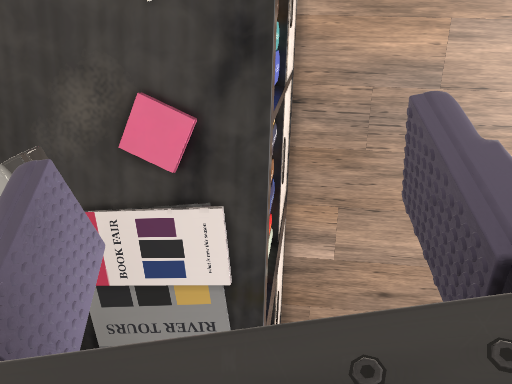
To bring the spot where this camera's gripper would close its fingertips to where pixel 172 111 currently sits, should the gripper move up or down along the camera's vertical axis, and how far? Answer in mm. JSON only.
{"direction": "up", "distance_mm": 95}

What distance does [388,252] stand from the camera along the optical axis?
1.406m

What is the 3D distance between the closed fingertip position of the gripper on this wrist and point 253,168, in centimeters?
45.2

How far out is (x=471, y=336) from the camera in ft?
0.199

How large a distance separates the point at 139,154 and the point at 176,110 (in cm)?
7.6

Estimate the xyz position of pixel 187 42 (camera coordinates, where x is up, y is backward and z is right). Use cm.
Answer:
(17.7, -53.9, -8.1)

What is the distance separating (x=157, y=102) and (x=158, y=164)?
79 mm

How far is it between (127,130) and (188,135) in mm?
77

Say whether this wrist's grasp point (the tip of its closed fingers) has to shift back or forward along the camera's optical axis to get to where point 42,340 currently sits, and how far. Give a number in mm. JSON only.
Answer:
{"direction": "back", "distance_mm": 25}

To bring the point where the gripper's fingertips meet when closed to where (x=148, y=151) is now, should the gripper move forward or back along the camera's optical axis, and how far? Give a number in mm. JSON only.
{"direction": "forward", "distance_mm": 445}

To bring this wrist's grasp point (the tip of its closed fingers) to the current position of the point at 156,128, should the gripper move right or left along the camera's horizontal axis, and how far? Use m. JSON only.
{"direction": "left", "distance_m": 0.119}

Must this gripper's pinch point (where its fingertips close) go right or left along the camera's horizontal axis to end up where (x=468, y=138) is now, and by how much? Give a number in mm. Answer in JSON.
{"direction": "right", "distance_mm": 51}

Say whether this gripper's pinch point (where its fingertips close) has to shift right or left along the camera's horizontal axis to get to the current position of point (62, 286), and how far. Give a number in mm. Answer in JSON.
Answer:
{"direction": "left", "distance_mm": 45}

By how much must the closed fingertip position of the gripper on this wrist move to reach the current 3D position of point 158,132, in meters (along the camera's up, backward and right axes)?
(0.071, -0.435, -0.116)

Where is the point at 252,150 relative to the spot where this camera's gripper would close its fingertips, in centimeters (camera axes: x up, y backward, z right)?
(4.9, -44.3, 0.1)

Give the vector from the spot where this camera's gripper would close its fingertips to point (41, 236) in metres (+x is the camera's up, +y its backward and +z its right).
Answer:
(-0.015, 0.019, -0.048)

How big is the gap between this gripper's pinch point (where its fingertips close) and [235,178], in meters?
0.459

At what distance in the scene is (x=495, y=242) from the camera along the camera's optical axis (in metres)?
0.079

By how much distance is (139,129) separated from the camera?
56.8 cm

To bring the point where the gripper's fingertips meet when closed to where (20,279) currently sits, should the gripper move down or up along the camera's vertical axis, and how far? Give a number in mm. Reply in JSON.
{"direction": "down", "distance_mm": 23}
